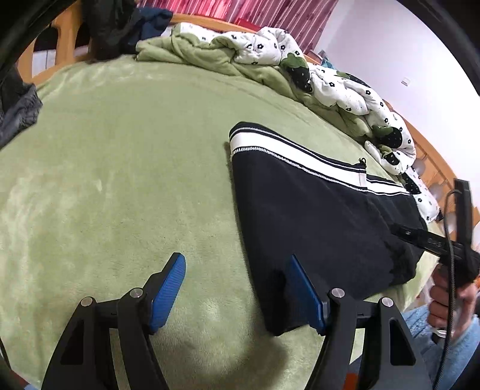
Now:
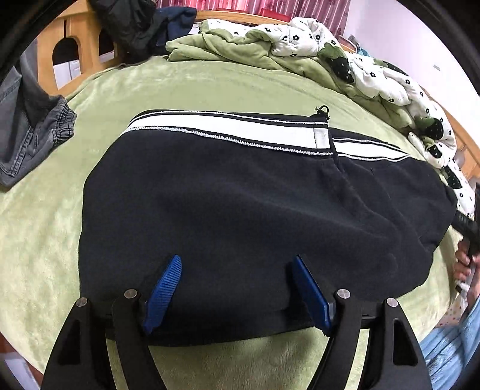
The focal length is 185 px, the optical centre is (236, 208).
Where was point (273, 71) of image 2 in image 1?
[232, 77]
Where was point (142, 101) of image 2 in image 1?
[102, 97]
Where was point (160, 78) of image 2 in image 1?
[123, 76]
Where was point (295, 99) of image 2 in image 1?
[247, 102]
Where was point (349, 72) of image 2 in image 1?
[308, 82]
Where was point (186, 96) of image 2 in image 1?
[142, 94]
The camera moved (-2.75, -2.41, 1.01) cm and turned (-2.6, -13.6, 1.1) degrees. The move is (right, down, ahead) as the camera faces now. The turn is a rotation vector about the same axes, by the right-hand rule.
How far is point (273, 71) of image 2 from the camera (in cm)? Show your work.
Match in image 1: (232, 77)
Lens distortion: too large to triangulate
Estimated depth ≈ 54.5 cm
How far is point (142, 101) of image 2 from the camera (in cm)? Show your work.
Match in image 1: (102, 97)
Lens distortion: too large to triangulate
Estimated depth ≈ 29.0 cm
